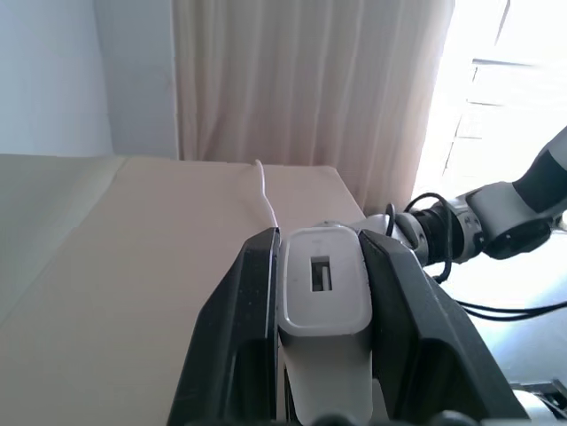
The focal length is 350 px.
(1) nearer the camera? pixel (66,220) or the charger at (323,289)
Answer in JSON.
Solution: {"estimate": "charger at (323,289)"}
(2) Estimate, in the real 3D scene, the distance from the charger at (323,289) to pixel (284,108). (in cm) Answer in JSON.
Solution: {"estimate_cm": 127.0}
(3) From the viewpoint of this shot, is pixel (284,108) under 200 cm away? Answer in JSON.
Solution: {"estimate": true}
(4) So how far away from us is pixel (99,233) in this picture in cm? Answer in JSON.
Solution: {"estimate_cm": 44.9}
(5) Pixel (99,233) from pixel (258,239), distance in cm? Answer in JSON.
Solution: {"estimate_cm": 42.6}
